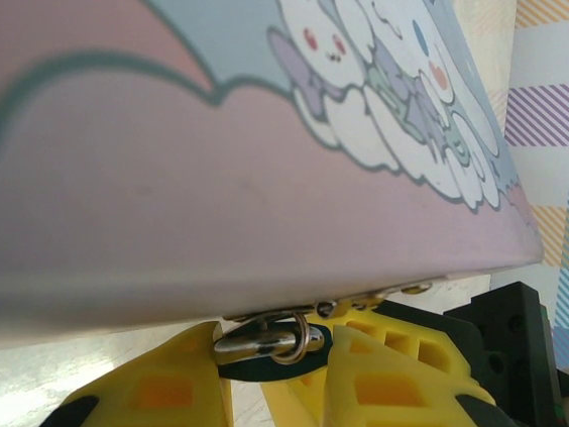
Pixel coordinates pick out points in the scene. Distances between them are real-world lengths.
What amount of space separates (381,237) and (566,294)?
668mm

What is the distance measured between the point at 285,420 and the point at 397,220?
0.279 feet

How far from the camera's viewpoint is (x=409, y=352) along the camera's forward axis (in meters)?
0.128

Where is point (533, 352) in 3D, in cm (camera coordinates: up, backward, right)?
(-4.6, -13.4, 8.3)

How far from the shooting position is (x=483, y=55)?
1.476 ft

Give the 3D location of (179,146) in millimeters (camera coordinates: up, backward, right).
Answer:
(7, -43, -11)

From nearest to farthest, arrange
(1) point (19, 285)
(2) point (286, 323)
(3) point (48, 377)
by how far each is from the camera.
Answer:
1. (1) point (19, 285)
2. (2) point (286, 323)
3. (3) point (48, 377)

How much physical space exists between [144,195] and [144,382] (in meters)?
0.043

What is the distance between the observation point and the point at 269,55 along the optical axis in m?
0.058

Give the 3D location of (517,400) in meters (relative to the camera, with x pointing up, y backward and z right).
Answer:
(-0.059, -0.128, 0.074)

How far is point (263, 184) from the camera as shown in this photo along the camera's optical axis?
4.9 centimetres

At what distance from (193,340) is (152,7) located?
0.063 m

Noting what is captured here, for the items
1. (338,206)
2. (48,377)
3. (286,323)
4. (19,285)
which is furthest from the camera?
(48,377)

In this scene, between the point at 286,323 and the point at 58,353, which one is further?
the point at 58,353

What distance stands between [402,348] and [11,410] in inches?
4.88

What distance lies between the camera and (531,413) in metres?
0.124

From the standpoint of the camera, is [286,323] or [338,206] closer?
[338,206]

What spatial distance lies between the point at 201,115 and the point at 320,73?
0.092ft

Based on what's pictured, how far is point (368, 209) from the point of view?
6.4cm

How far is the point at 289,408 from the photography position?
0.120 metres

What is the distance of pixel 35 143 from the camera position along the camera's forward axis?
0.033m

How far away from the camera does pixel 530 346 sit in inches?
5.31

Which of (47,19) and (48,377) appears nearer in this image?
(47,19)
